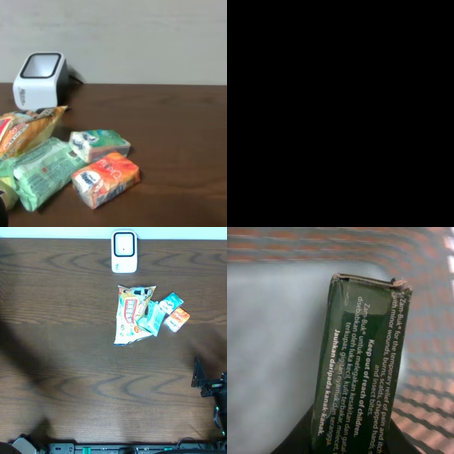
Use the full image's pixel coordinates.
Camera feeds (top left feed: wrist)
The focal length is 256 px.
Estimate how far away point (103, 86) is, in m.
0.60
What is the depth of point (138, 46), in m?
0.57
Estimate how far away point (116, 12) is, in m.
0.54
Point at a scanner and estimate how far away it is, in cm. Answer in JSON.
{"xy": [38, 79], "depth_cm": 49.0}
